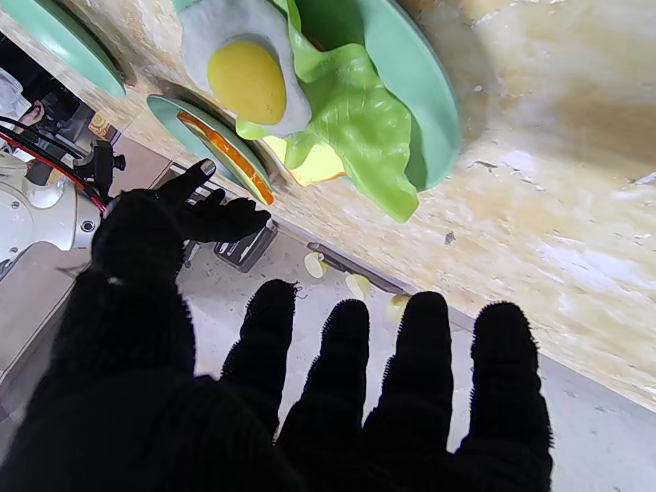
### Please tell me the depth of the point at (635, 116) as seen from the camera. (Unit: inches) Number only.
5.7

### For the log: distance between the point at (389, 131) and the point at (420, 129) in inches? Number only.
0.7

### the depth at the point at (420, 129) in inches? Number only.
7.7

### Report the depth value at the point at (458, 360). (Unit: inches) Number only.
21.6

### Please report the distance between the lens and the point at (639, 303). (Unit: inches) Number only.
9.9

### From the camera, how far is the point at (404, 187) in inches? Number only.
8.6

### Please tell me the depth of the point at (158, 89) as seen from the camera. (Unit: inches) Number only.
16.4

